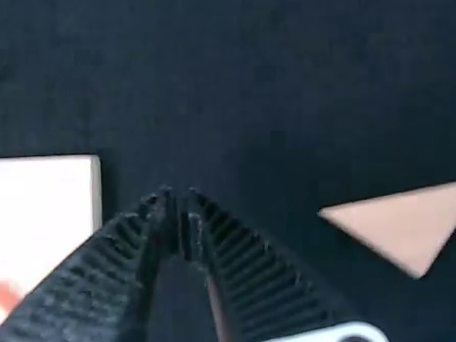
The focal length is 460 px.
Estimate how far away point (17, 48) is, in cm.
16.2
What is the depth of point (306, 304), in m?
0.090
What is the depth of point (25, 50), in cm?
16.2
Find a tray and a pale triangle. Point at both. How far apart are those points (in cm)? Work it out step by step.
Tray: pixel (48, 198), depth: about 15.4 cm
Pale triangle: pixel (410, 225), depth: about 14.5 cm
Offset in the image plane: about 11.7 cm
Depth offset = 15.4 - 14.5 = 0.9 cm
Total distance = sqrt(offset in the image plane^2 + depth offset^2) = sqrt(11.7^2 + 0.9^2) = 11.7 cm
